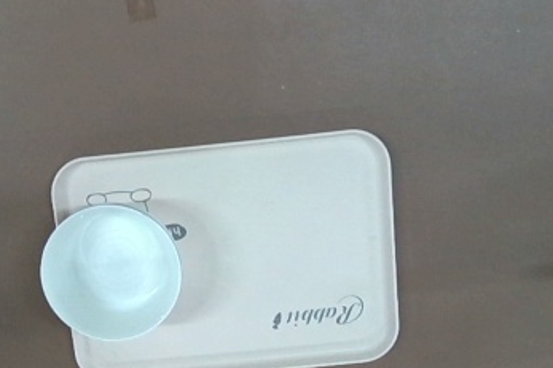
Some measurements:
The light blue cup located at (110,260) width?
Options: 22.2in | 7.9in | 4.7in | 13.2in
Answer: 4.7in
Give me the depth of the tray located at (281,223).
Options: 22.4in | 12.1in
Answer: 22.4in
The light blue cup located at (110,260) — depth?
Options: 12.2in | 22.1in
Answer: 22.1in
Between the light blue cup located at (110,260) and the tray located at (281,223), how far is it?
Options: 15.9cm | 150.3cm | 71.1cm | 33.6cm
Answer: 15.9cm
